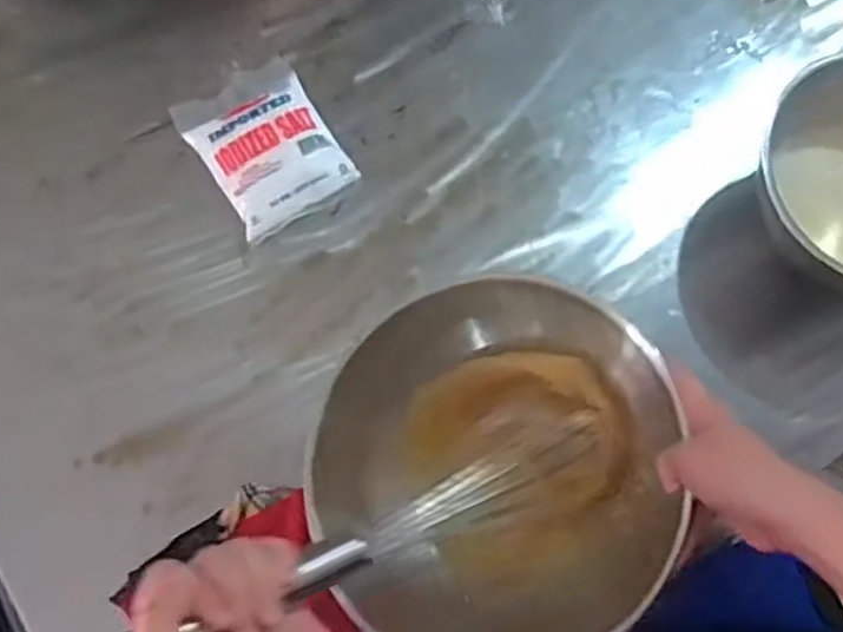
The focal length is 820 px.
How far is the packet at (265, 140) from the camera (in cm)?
66.9
